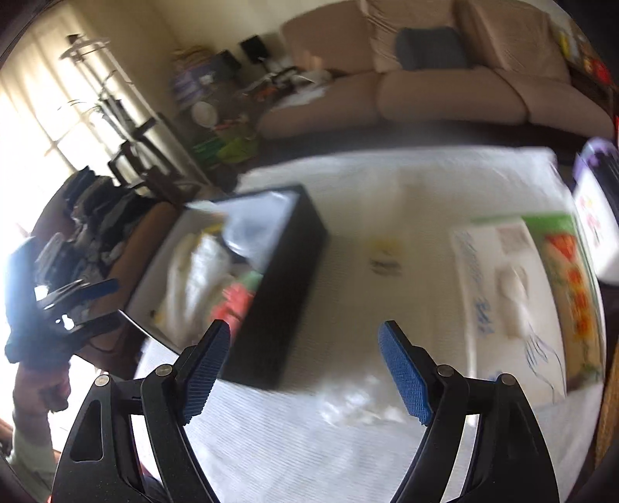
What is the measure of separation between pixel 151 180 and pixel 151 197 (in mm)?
134

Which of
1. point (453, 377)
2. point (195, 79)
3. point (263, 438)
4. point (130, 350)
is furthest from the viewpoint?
point (195, 79)

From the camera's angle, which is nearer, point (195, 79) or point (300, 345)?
point (300, 345)

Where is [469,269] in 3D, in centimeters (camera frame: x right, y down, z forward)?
(20.8, 1.7, 24.7)

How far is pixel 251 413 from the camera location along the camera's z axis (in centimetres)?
27.7

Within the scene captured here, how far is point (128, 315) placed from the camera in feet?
1.229

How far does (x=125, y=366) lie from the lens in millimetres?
713

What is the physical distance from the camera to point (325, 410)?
247mm

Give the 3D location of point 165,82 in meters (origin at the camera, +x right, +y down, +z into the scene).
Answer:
(-1.086, -1.360, 1.237)

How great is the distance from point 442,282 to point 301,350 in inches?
8.33

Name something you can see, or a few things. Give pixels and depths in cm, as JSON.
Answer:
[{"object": "white plastic bag", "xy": [197, 279], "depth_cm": 36.6}, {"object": "black storage box", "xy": [286, 294], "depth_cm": 30.3}]

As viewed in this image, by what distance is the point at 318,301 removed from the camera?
346 mm

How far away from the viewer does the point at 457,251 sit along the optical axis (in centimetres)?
26.8

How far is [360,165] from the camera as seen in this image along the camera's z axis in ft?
1.564

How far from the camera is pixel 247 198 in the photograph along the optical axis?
0.393 meters

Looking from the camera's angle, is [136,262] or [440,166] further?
[136,262]

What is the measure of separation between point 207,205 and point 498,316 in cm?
52.5

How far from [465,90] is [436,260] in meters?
0.816
